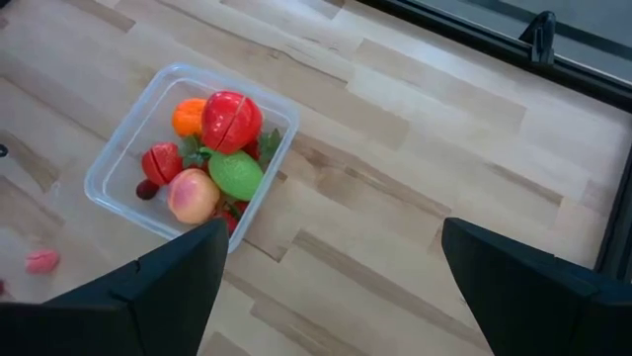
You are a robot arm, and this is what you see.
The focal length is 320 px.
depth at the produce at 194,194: 32.3 cm
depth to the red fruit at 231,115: 30.7 cm
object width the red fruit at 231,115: 5.6 cm
